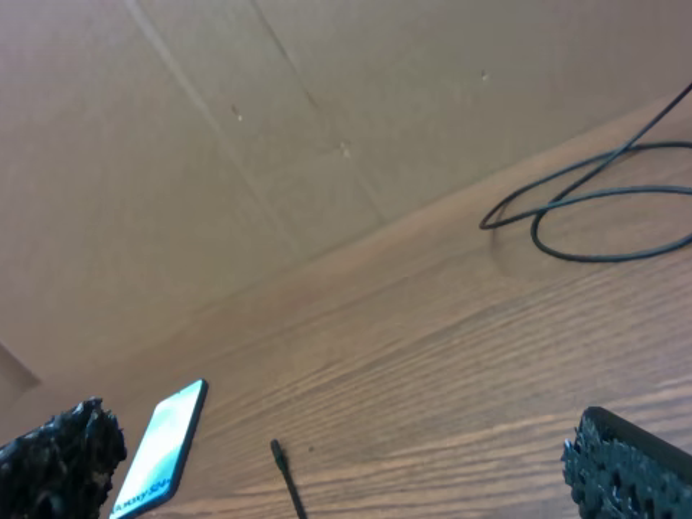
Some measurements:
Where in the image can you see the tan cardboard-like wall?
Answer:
x=183, y=144
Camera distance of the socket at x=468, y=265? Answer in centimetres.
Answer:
I can't tell, because I don't see any socket.
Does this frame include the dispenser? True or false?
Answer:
False.
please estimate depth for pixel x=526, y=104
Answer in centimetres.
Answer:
54.4 centimetres.
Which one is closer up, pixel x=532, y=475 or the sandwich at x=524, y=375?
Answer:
I don't see the sandwich anywhere in the frame.
